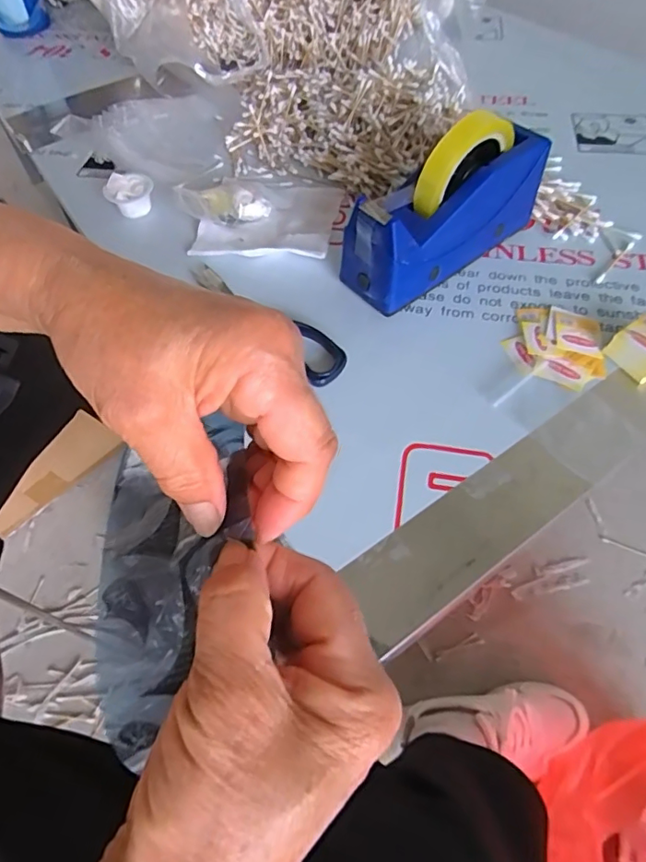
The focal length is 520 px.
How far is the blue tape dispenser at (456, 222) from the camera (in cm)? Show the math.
Edge pixels: (349, 289), (543, 136)
Actual size ≈ 22.7 cm
Apparent size = √((543 - 349)² + (289 - 136)²) = 247 px
Depth = focal length · actual size / apparent size = 520 · 22.7 / 247 = 47.8 cm
